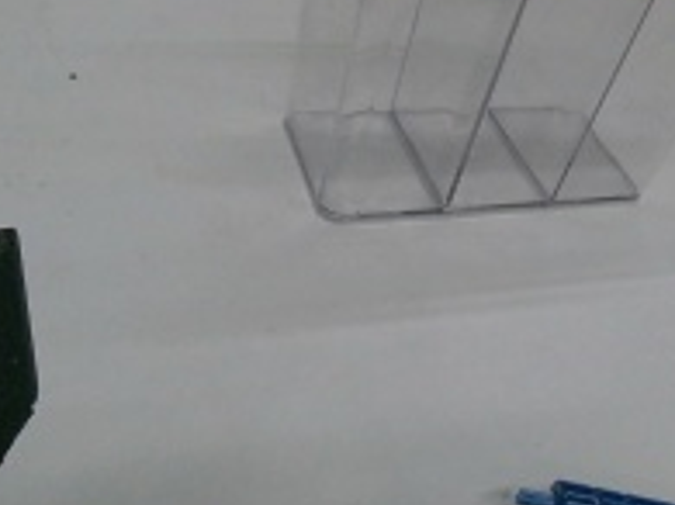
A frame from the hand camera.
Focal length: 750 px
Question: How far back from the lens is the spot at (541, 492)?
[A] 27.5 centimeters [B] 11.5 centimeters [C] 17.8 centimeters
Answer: C

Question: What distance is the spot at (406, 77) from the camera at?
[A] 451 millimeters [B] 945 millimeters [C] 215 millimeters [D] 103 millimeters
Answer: C

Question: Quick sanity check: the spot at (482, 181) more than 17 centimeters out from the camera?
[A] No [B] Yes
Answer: B

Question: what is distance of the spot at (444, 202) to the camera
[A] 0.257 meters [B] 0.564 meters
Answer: A

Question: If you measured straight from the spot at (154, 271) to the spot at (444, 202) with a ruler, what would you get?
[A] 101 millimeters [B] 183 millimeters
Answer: A

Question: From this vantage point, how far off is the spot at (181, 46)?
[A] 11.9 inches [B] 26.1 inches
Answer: A

